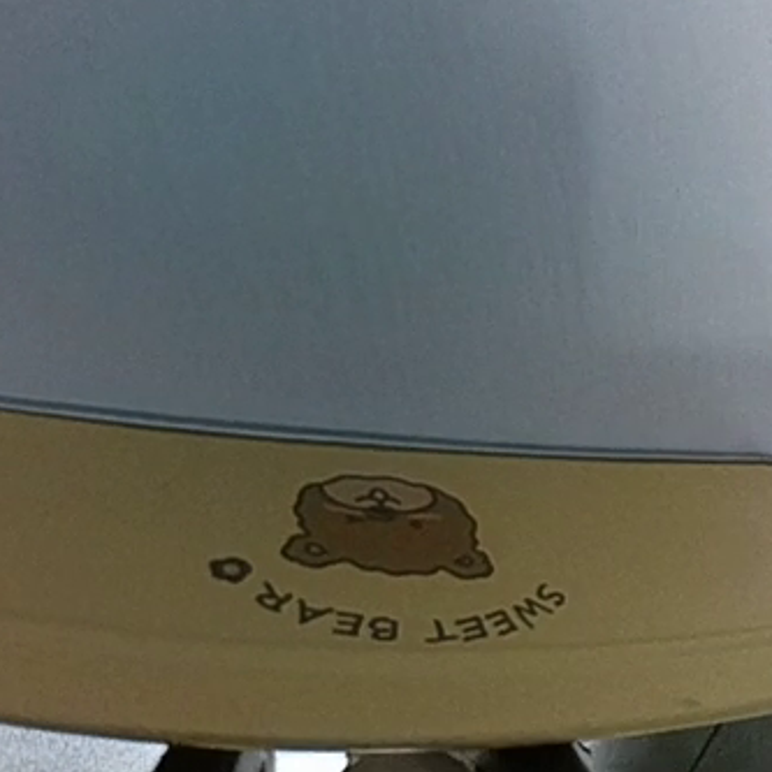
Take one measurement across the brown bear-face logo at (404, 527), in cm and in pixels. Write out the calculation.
Real size ≈ 2.2 cm
Opposite edges: (296, 516), (476, 535)
Apparent size = sqrt((476 - 296)^2 + (535 - 516)^2) = 181 px
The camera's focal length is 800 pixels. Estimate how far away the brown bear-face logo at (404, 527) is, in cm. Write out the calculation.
Depth = focal length * real size / apparent size = 800 * 2.2 / 181 = 9.7 cm
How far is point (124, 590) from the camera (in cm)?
7.5
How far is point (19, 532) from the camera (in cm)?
8.0
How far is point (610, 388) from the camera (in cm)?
12.2
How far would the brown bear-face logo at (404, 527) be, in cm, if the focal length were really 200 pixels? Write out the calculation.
Depth = focal length * real size / apparent size = 200 * 2.2 / 181 = 2.4 cm
